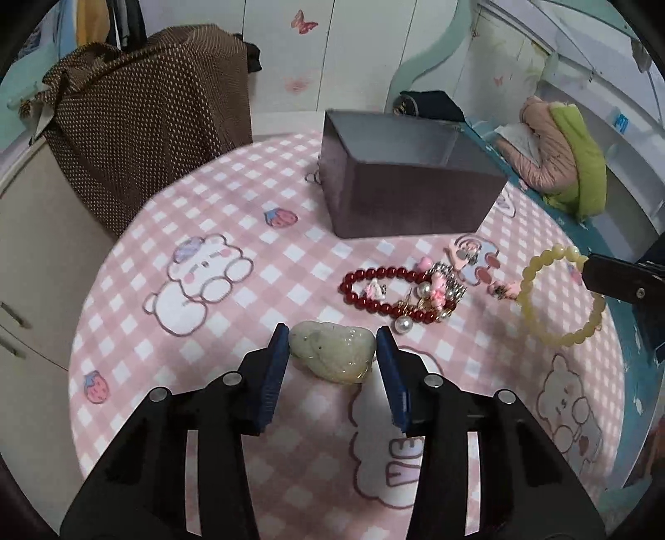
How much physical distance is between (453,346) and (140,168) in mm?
705

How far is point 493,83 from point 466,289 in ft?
5.70

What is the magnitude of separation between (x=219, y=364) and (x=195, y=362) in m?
0.01

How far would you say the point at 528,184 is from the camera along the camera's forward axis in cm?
95.8

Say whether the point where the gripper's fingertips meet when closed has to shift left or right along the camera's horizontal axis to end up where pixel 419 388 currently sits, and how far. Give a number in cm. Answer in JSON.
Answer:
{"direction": "right", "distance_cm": 2.9}

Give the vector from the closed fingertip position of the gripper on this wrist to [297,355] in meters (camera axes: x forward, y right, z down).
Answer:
(-0.013, -0.017, 0.008)

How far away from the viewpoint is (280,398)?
0.393 ft

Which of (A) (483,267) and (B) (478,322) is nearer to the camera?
(B) (478,322)

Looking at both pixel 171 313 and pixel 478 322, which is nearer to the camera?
pixel 171 313

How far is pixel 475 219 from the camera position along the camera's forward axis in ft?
0.67

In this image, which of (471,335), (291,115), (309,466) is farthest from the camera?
(291,115)

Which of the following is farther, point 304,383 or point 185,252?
point 185,252

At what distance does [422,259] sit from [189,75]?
1.777 feet

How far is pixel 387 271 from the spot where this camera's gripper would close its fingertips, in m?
0.07

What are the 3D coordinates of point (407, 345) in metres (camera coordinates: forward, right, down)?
(0.147, 0.046, 0.048)

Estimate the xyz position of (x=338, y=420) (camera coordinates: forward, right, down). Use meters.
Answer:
(0.116, 0.003, 0.080)

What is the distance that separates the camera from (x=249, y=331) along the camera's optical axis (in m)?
0.14

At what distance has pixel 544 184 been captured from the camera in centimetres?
86.6

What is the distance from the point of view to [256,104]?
1047 mm

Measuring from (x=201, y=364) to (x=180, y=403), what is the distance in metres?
0.06

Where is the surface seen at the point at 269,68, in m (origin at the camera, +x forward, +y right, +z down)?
(0.909, -0.299, -0.941)

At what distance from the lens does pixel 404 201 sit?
0.562ft

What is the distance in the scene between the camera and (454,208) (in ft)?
0.61

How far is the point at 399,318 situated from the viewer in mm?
151

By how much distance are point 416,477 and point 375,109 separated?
1.49m

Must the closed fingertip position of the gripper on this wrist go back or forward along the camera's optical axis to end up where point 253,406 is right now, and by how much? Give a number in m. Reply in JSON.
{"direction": "back", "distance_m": 0.064}

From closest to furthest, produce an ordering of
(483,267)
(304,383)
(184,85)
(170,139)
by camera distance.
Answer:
(304,383)
(483,267)
(184,85)
(170,139)
